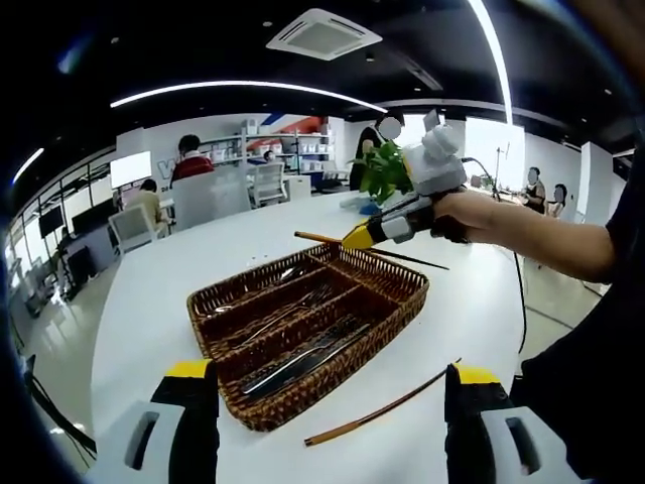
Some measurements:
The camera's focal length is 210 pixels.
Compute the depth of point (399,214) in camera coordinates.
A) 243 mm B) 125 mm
A)
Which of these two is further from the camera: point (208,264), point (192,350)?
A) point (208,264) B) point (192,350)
A)
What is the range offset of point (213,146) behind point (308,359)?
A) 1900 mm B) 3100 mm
B)
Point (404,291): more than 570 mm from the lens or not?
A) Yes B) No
B)
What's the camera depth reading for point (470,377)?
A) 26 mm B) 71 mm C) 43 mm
B)
